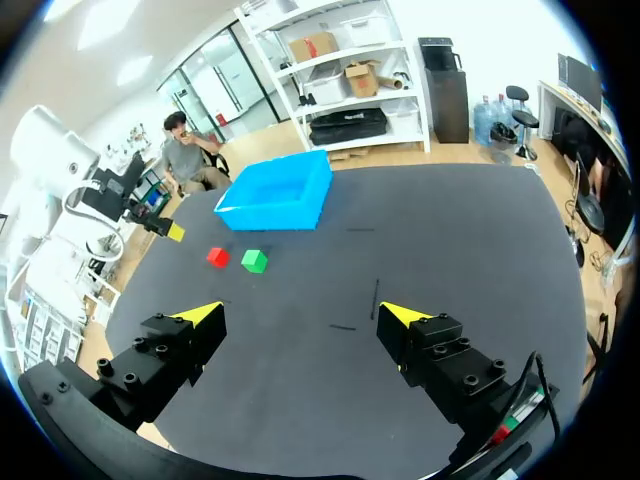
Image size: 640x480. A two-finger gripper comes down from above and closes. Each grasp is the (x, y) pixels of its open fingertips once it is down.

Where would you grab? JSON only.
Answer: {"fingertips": [[211, 269], [229, 248]]}

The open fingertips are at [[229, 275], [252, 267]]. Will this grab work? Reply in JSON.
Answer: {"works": false, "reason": "finger_hits_object"}

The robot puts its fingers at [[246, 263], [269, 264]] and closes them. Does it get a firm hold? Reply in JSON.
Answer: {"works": true}

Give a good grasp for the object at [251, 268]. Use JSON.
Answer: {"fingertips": [[252, 278], [264, 250]]}

